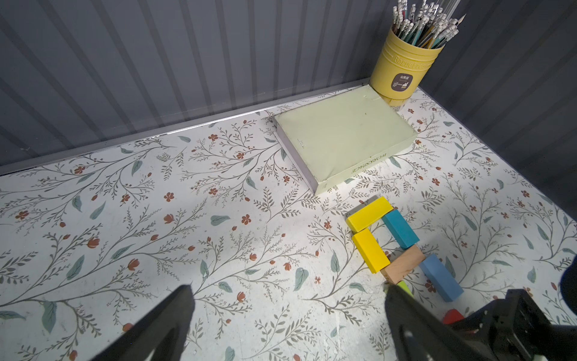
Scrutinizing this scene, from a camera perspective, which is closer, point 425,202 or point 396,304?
point 396,304

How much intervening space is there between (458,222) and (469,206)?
0.052 metres

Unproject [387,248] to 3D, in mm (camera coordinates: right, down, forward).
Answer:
(169, 109, 345)

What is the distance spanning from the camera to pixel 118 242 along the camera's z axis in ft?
1.013

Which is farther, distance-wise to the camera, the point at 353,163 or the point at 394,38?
the point at 394,38

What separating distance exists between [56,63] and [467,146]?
823 mm

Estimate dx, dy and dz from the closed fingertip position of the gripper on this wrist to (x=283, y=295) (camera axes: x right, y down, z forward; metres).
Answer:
(-0.008, 0.107, 0.198)

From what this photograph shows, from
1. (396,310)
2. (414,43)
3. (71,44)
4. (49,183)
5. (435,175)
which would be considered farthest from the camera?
(435,175)

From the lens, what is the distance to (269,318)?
27.8 cm

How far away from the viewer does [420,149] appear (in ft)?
1.556

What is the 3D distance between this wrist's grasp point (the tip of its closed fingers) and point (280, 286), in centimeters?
22.6

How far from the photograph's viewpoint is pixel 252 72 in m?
0.463

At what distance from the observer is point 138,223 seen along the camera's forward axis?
0.327m

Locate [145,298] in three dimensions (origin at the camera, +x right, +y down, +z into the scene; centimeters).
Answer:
(-19.6, 15.2, 27.6)

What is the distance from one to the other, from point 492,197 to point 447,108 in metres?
0.323

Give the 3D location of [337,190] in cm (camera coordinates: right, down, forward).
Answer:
(9.6, 2.0, 39.5)

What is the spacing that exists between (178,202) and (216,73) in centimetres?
26.4

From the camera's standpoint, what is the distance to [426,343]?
0.068 meters

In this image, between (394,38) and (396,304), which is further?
(394,38)

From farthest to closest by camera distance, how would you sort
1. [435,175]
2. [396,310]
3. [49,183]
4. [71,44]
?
[435,175] > [49,183] > [71,44] > [396,310]

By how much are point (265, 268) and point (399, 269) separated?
208 millimetres

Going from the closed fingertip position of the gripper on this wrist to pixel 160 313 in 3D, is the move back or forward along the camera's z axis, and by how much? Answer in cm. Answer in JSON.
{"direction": "back", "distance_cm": 2.1}

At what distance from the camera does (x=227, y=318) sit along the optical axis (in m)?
0.273

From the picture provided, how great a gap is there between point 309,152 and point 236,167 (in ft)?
0.478

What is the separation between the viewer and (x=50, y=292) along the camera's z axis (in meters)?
0.269

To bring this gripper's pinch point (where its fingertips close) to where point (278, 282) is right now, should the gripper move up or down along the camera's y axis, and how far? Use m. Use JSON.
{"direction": "down", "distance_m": 0.093}

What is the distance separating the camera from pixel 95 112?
0.384 meters
